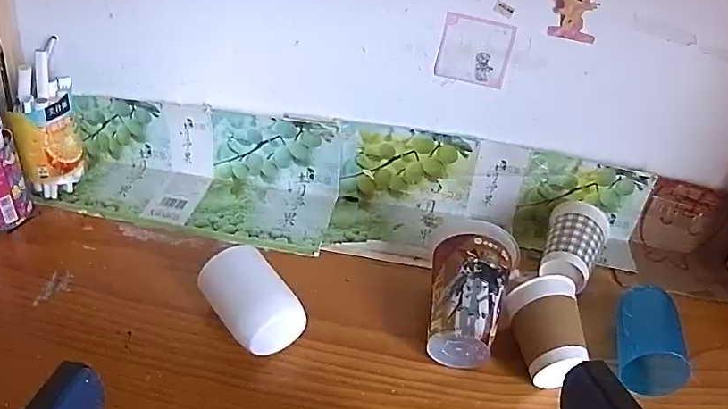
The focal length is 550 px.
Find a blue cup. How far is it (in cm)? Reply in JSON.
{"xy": [650, 339], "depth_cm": 40.9}
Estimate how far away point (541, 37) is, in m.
0.489
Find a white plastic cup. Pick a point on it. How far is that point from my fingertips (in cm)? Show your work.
Where the fingertips would meet: pixel (326, 351), depth: about 13.1 cm
White plastic cup: pixel (251, 298), depth: about 44.1 cm
Forward = object depth - fingertip depth = 44.1 - 13.1 = 31.0 cm
Right of the fingertips: about -6.2 cm
Down from the fingertips: about 3.9 cm
Distance = sqrt(forward^2 + right^2 + down^2) = sqrt(31.0^2 + (-6.2)^2 + 3.9^2) = 31.9 cm
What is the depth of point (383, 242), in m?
0.583
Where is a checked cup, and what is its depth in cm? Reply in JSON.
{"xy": [573, 234], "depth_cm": 52.0}
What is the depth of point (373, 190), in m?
0.631
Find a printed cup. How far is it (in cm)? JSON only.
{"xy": [464, 303], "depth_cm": 43.6}
